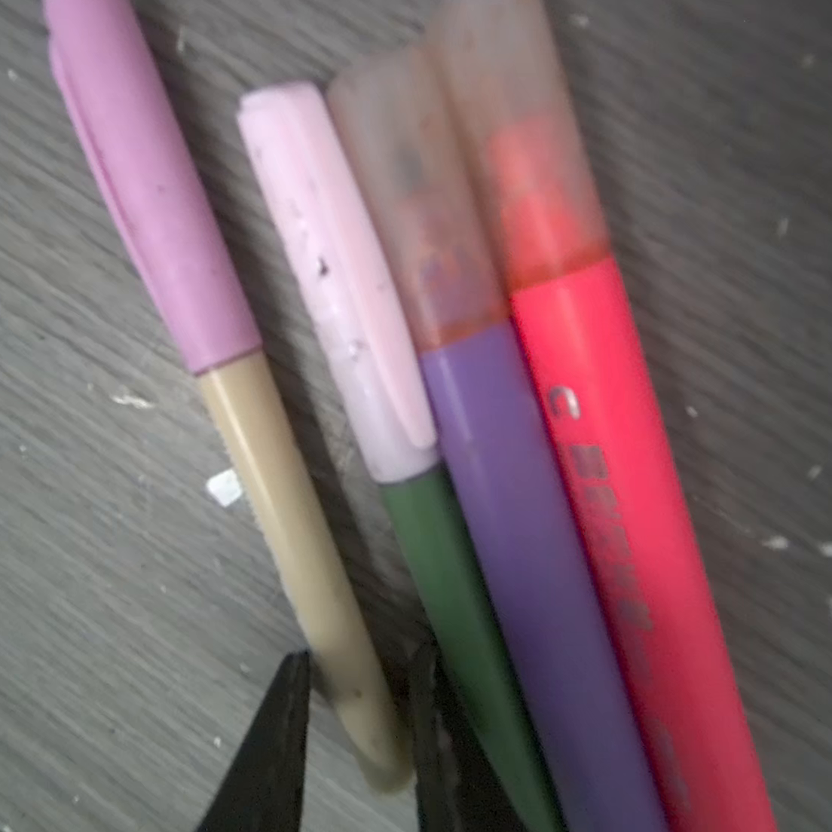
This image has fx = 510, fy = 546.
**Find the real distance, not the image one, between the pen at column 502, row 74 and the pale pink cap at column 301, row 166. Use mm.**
It's about 29 millimetres.

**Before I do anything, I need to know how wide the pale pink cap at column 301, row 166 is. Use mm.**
I'd estimate 14 millimetres.

